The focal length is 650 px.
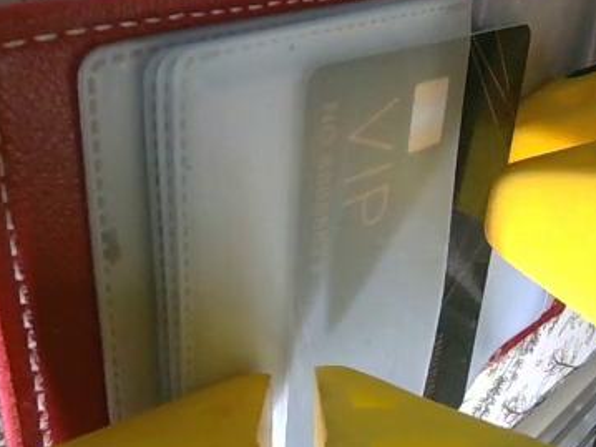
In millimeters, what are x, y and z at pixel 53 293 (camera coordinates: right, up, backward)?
(-27, -8, -71)

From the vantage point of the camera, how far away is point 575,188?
0.326ft

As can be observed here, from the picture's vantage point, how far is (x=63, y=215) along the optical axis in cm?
6.8

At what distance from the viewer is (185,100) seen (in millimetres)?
69

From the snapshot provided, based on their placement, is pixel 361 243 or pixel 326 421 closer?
pixel 326 421

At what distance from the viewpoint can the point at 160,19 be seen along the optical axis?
6.8 cm

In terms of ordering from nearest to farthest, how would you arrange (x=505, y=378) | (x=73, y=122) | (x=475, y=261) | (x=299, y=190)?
(x=73, y=122) < (x=299, y=190) < (x=475, y=261) < (x=505, y=378)

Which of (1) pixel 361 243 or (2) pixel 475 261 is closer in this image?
(1) pixel 361 243

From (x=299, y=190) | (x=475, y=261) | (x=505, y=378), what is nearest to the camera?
(x=299, y=190)

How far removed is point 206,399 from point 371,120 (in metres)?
0.044

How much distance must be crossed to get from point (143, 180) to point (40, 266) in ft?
0.047

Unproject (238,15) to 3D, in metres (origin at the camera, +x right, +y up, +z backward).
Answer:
(-0.007, 0.025, -0.075)

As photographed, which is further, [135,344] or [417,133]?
[417,133]

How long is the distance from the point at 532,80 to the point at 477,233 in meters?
0.034

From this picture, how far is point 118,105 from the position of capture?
0.219 feet

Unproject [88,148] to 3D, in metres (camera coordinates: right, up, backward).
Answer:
(-0.022, 0.008, -0.067)

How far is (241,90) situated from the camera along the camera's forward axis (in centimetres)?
7.3

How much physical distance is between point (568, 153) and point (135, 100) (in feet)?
0.235

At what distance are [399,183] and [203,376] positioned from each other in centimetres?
4.2

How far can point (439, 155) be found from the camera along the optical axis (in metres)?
0.109

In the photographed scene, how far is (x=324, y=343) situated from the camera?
0.103 m

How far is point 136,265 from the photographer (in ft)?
0.250
